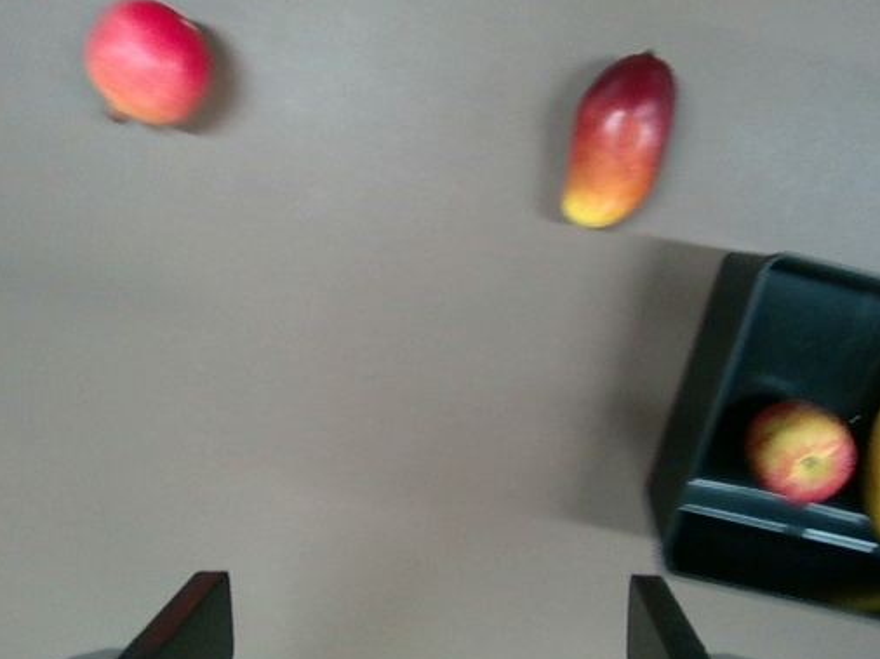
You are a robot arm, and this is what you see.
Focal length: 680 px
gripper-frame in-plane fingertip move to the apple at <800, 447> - right 251 millimeters / down 34 millimeters
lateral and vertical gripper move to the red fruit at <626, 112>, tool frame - right 113 millimeters / up 198 millimeters
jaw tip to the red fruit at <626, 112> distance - 378 millimeters
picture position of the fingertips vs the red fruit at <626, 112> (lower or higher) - lower
